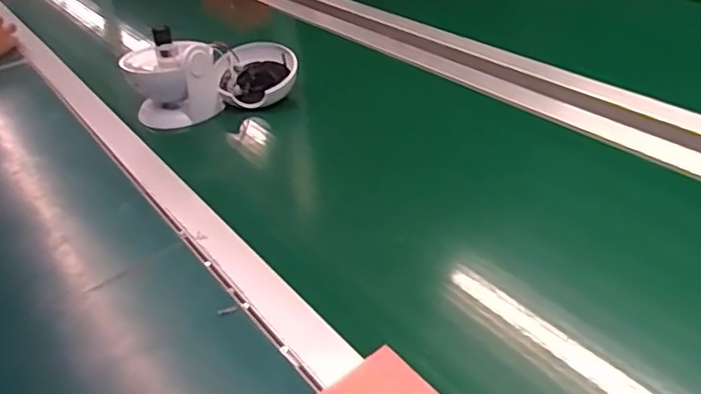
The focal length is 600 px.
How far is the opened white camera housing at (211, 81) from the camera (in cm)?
79.9
